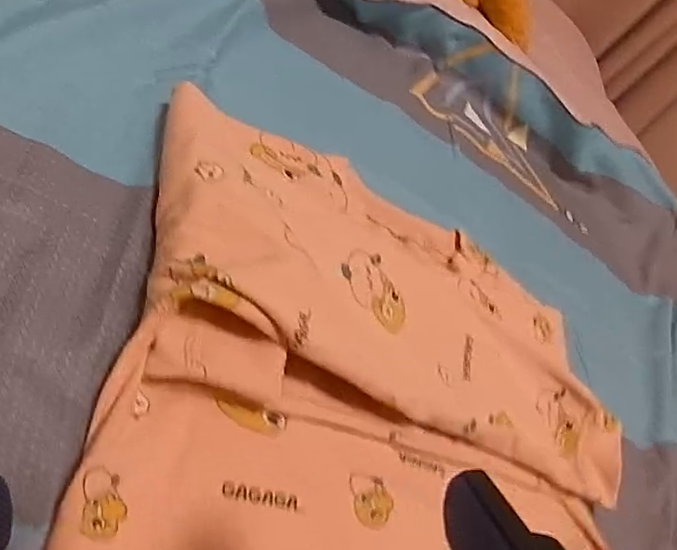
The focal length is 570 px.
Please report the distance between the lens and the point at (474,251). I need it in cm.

42.1 centimetres.

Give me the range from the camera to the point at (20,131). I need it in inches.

9.2 inches.

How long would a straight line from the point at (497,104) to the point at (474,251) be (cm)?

32.0 centimetres.

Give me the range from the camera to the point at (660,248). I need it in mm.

752 millimetres.

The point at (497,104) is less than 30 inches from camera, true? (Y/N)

Y.

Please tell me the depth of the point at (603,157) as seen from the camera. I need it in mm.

711 millimetres.

